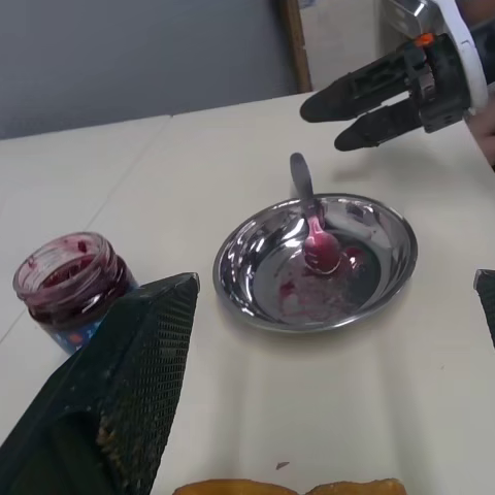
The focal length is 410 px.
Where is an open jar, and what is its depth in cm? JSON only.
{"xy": [68, 284], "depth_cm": 21.3}
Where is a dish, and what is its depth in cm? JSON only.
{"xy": [389, 259], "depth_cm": 28.3}
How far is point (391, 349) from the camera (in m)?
0.242
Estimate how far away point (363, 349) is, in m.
0.245
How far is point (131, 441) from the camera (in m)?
0.064
